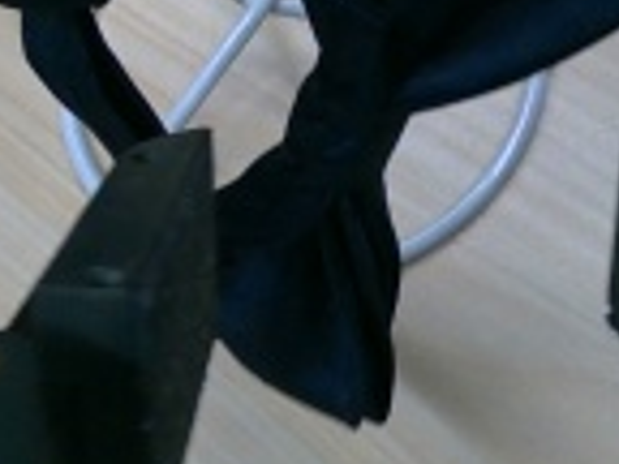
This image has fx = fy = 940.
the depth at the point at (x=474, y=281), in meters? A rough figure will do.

That's 0.23 meters.

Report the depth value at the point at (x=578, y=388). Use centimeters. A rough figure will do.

Maybe 21 centimeters.

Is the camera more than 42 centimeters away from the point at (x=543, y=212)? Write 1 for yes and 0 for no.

0

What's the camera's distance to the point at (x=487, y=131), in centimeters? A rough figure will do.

Estimated at 24 centimeters.

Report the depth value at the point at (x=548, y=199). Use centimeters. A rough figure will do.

Roughly 23 centimeters.

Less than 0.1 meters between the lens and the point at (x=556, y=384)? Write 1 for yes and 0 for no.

0

